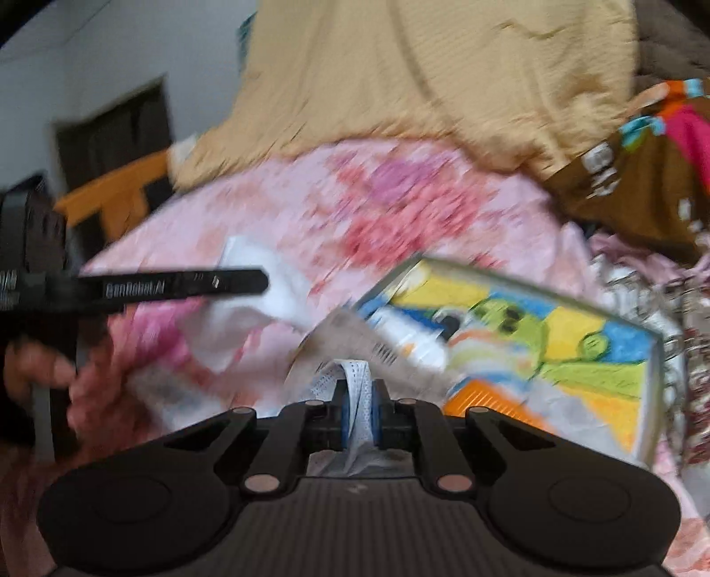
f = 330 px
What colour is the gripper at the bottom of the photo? The gripper is black.
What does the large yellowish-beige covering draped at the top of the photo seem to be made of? It seems to be made of fabric.
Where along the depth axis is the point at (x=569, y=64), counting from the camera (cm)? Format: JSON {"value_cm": 46.7}
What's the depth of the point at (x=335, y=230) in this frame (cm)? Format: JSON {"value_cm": 55.7}
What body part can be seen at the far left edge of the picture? A person's hand
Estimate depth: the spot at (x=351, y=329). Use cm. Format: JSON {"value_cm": 29.8}
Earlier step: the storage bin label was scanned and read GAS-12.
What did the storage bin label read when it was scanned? GAS-12
